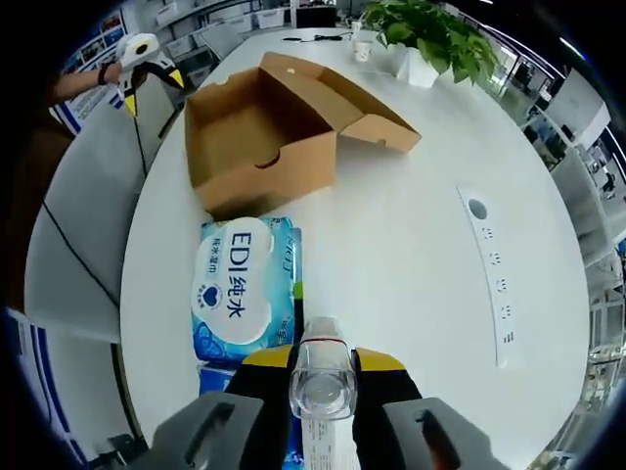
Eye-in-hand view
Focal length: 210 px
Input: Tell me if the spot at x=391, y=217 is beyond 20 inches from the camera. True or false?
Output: false
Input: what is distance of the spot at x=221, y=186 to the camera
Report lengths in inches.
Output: approx. 6.7 inches
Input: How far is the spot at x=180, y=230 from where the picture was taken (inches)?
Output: approx. 9.5 inches
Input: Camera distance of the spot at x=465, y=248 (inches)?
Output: approx. 9.5 inches
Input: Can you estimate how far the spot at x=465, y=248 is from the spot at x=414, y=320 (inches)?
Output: approx. 5.2 inches
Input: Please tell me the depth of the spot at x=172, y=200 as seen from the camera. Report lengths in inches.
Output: approx. 10.2 inches
